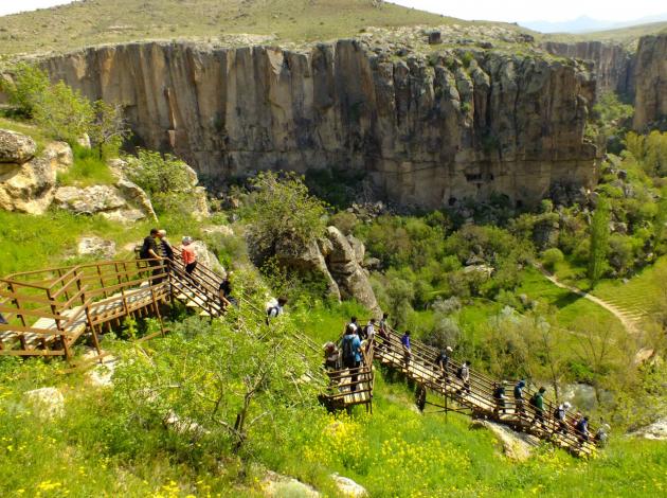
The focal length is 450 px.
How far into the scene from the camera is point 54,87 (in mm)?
19812

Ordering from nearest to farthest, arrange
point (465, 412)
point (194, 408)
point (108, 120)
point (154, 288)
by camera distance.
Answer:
point (194, 408), point (154, 288), point (465, 412), point (108, 120)

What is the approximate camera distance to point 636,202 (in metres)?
50.1

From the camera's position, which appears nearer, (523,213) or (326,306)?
(326,306)

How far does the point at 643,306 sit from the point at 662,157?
3764cm

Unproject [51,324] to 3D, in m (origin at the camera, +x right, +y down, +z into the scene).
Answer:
(-5.68, 1.52, 9.09)

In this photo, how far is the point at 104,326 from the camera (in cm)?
970

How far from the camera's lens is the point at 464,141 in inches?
2128

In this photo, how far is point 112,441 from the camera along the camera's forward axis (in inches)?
240

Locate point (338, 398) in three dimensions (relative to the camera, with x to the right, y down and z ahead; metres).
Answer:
(0.12, 3.62, 10.92)

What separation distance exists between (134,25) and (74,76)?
1990cm

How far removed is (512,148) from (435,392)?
46.2m

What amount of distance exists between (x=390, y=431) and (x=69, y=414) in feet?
22.5

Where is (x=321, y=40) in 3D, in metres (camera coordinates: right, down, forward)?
(-1.58, -27.06, 58.72)

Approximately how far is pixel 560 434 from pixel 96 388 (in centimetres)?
1420

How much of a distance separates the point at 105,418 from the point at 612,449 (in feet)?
34.8

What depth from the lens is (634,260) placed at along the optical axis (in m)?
44.0

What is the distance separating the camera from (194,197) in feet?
67.9

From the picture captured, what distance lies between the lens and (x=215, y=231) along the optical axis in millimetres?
17844

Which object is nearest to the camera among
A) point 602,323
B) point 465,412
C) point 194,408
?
point 194,408

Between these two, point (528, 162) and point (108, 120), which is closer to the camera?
point (108, 120)

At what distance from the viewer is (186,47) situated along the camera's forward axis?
54312 millimetres
